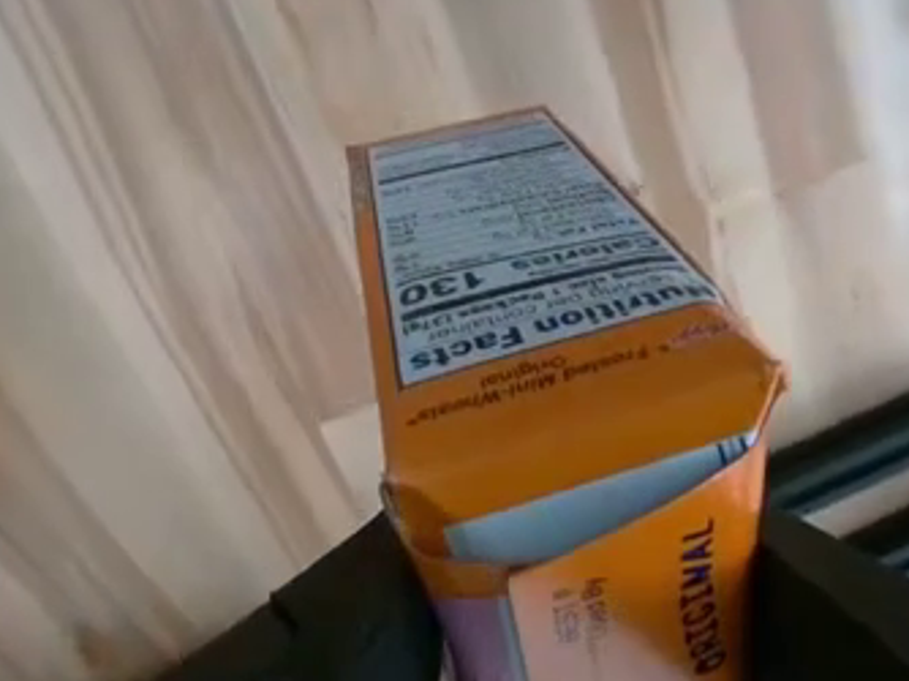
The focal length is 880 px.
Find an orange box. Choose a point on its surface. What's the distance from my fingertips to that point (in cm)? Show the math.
Where the fingertips would meet: at (588, 521), depth ≈ 10.9 cm
Orange box: at (581, 382), depth ≈ 8.4 cm
Forward = object depth − fingertip depth = 8.4 − 10.9 = -2.5 cm
Right of the fingertips ≈ -0.3 cm
Down from the fingertips ≈ -1.7 cm
Distance = √(forward² + right² + down²) = √((-2.5)² + (-0.3)² + (-1.7)²) = 3.0 cm
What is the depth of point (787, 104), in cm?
30.3
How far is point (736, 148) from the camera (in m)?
0.305
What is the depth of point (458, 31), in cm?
27.0
